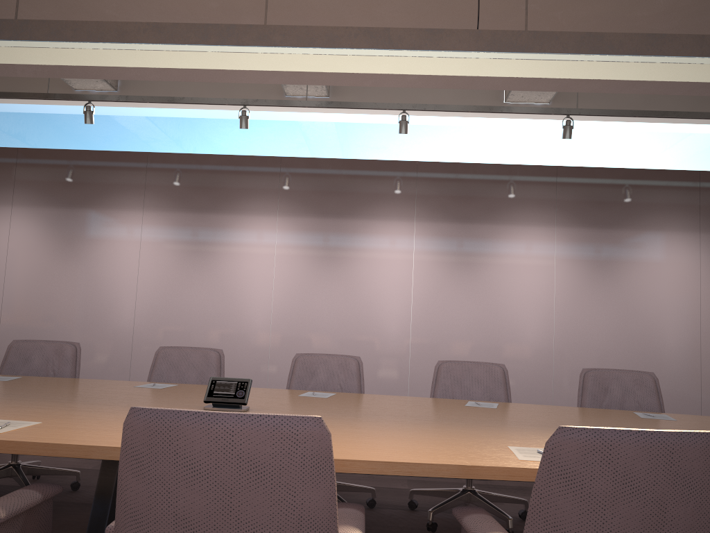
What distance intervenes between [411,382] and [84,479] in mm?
3505

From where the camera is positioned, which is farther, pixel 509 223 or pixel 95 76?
pixel 509 223

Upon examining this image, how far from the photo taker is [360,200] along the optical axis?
6.95m

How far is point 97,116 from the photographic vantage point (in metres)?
7.54

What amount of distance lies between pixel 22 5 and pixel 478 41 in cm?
300

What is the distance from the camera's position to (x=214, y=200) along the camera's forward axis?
7029 millimetres

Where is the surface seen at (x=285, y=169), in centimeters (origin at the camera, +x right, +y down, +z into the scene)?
(-80, -111, 703)

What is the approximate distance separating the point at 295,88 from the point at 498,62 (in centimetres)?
436

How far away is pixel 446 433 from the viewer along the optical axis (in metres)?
2.43

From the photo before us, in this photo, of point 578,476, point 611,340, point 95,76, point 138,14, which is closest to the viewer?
point 578,476

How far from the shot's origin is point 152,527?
140 cm

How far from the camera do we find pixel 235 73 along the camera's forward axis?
4867 millimetres

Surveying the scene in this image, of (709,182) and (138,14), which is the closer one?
(138,14)

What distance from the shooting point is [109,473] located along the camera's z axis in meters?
2.12

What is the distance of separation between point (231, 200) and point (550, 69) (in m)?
4.75

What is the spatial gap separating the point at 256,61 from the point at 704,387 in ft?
19.7

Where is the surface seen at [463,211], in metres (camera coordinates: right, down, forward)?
(1.21, -0.62, 6.88)

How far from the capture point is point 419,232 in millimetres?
6878

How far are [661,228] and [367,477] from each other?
4.35 m

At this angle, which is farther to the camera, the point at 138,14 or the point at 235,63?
the point at 138,14

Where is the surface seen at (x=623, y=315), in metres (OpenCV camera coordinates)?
(2.92, 0.53, 6.68)

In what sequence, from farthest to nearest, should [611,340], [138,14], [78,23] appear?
[611,340] → [138,14] → [78,23]

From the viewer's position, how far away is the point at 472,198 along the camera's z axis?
6886mm
